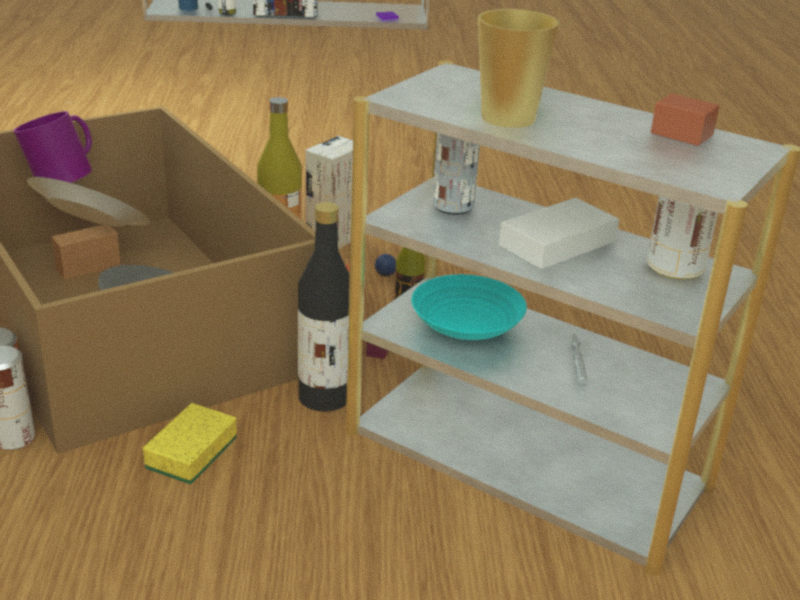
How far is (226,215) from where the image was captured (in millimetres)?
1716

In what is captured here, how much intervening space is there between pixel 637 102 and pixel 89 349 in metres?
1.785

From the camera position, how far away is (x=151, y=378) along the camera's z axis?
4.559ft

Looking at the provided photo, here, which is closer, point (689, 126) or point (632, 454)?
point (689, 126)

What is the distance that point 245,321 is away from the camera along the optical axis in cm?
143.3

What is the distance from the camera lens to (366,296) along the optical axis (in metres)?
1.754

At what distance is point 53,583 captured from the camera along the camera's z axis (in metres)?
1.168

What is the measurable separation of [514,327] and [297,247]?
0.316 meters

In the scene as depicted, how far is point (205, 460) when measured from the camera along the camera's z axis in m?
1.340

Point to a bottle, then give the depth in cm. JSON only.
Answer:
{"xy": [323, 319], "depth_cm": 139.1}

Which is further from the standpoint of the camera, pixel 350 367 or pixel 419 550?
pixel 350 367

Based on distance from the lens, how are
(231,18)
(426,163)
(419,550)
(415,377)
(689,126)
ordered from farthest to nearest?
(231,18) > (426,163) > (415,377) > (419,550) > (689,126)

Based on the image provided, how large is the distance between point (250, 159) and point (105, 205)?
60.5cm

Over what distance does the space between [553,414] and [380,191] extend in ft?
3.278

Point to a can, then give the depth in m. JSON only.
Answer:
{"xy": [455, 175], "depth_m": 1.265}

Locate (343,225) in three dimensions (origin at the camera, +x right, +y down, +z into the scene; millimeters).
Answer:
(-102, -135, 1883)

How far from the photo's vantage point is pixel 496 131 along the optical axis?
1123 millimetres

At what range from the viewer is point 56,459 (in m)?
1.353

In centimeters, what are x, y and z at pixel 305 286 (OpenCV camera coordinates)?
(-12.6, -1.8, 138.3)
